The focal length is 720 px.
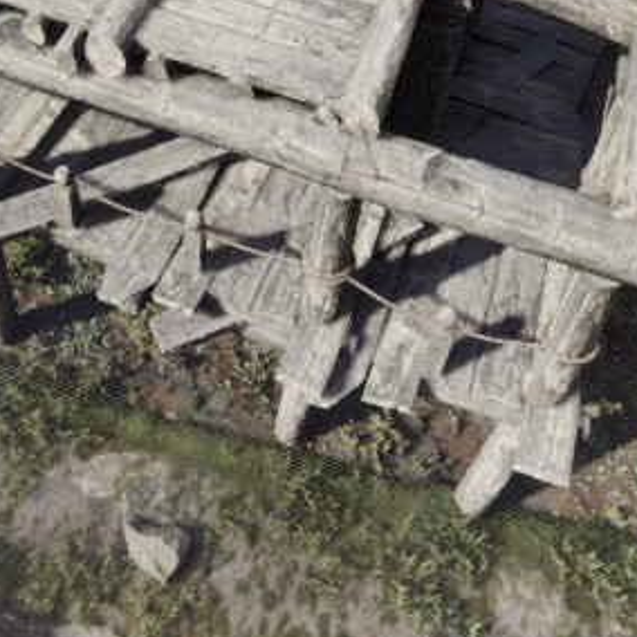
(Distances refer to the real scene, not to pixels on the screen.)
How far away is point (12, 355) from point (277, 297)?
4464mm

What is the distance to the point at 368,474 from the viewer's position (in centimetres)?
985

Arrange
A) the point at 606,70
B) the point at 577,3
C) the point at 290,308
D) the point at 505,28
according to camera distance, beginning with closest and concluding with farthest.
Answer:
1. the point at 577,3
2. the point at 290,308
3. the point at 606,70
4. the point at 505,28

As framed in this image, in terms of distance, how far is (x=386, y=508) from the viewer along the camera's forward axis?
31.6ft

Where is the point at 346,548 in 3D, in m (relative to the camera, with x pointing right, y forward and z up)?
(0.29, 9.27, -2.67)

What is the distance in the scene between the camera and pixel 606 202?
602 centimetres

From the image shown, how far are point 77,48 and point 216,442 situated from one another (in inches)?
219

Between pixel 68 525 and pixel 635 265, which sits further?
pixel 68 525

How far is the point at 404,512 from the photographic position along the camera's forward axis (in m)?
9.63

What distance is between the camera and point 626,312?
1191cm

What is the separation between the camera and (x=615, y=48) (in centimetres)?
915

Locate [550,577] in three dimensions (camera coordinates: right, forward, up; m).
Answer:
(2.72, 9.42, -2.98)

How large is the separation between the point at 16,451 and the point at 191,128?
206 inches

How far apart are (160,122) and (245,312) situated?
2.41 metres

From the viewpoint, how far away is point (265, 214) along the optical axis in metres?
8.44

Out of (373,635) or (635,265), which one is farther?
(373,635)

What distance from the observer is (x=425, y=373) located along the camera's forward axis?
7.75 meters

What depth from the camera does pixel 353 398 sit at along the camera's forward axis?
401 inches

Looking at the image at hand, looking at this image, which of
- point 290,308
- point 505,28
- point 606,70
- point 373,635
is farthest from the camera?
point 505,28

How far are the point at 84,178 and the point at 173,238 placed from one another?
4.41 ft

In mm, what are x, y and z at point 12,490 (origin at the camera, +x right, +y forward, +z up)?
(-3766, 8958, -2023)

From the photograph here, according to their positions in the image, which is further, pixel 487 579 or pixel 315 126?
pixel 487 579

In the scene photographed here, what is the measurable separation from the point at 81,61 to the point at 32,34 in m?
0.53
